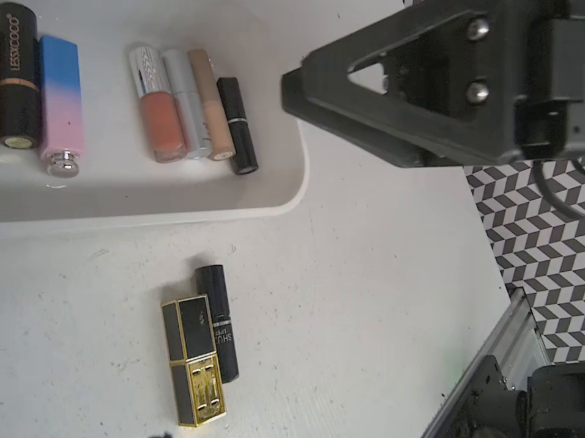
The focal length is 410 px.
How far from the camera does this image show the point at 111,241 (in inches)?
10.98

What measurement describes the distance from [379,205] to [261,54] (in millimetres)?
241

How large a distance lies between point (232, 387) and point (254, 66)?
248 mm

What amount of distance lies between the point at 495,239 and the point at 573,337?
196mm

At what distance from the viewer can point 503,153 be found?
0.157m

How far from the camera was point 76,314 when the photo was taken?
25.4cm

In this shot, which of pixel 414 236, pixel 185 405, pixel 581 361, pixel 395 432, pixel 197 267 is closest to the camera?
pixel 185 405

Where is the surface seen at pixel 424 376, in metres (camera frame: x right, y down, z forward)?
(0.155, 0.172, 0.478)

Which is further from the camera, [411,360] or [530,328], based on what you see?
[530,328]

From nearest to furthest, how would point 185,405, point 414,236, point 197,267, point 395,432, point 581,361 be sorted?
point 185,405 < point 197,267 < point 395,432 < point 414,236 < point 581,361

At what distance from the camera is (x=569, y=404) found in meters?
0.397

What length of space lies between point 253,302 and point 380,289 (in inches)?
7.06

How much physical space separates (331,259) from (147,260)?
196 millimetres

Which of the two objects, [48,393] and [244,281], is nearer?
[48,393]

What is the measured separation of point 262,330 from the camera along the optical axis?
345 mm

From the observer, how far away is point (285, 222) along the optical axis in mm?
393

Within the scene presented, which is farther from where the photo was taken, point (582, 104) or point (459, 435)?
point (459, 435)

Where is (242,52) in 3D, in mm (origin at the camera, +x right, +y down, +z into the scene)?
(-42, -136, 355)

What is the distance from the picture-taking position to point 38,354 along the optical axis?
0.236 metres

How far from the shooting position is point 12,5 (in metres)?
0.261

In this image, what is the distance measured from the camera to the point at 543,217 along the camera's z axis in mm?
681

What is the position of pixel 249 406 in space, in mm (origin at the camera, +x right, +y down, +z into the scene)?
(-32, 135, 319)

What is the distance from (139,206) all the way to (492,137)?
236 mm
